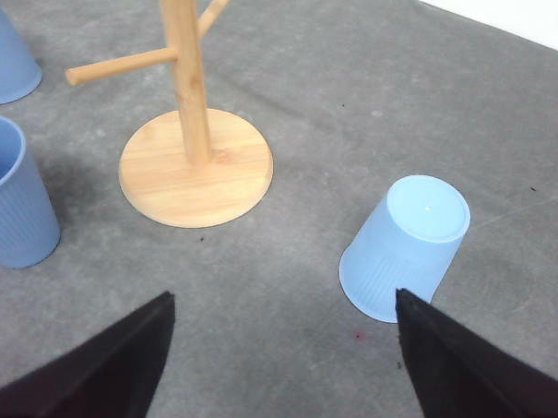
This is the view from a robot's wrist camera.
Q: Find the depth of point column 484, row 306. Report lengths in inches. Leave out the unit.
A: 14.3
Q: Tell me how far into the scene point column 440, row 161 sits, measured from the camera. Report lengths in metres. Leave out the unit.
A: 0.456
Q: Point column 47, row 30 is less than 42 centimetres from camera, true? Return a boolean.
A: false
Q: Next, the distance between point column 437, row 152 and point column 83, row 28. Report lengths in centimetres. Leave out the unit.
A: 46.9
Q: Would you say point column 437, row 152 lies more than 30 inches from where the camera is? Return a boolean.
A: false
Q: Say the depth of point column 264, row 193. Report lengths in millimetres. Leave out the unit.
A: 411
